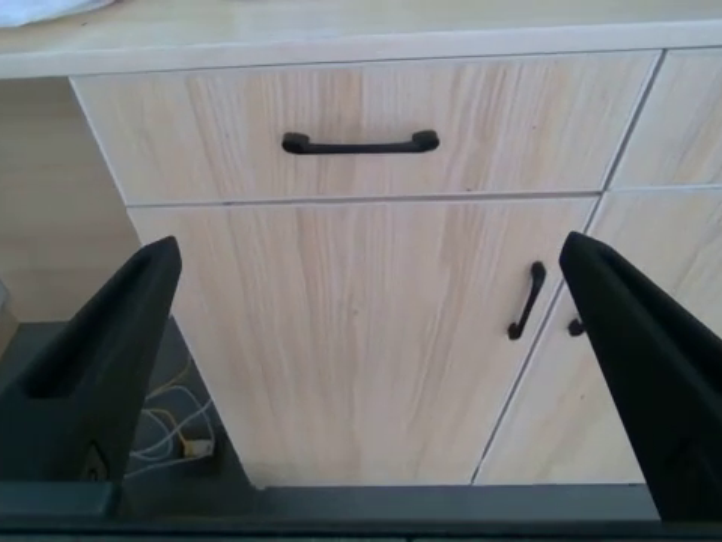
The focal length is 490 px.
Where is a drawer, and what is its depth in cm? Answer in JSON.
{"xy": [235, 136], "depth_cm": 42.1}
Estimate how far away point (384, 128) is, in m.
0.420
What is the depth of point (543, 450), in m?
0.992
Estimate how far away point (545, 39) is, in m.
0.371
